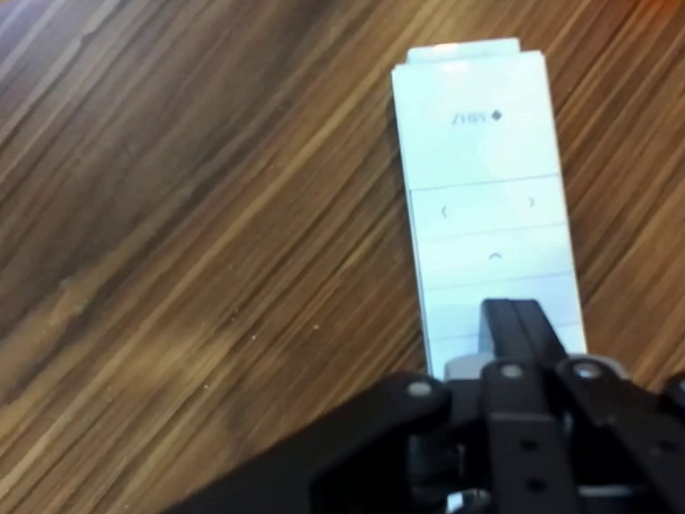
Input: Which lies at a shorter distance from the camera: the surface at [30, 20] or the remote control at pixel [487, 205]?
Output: the remote control at pixel [487, 205]
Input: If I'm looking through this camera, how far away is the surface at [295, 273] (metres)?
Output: 0.194 m
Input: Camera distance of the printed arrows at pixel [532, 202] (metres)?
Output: 0.178 m
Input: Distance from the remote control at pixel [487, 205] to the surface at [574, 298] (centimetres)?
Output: 3.5 cm
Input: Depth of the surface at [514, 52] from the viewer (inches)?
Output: 7.3 in
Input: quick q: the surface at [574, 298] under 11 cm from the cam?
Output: no
